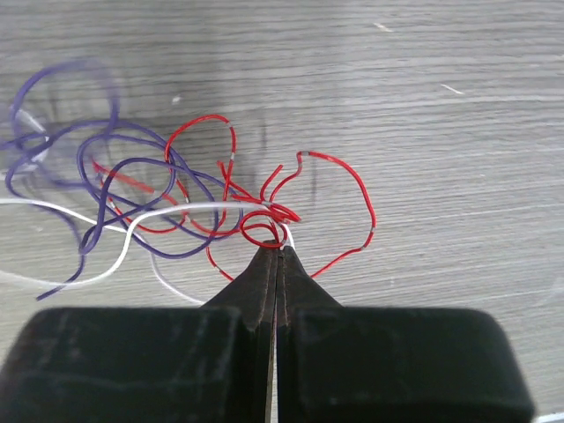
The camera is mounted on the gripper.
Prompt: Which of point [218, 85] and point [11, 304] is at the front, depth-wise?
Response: point [218, 85]

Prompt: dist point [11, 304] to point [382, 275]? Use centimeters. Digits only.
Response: 20.6

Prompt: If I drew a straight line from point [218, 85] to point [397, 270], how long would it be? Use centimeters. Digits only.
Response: 14.7

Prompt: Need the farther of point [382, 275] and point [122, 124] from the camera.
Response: point [382, 275]

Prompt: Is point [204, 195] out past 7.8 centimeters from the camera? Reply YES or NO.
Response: YES

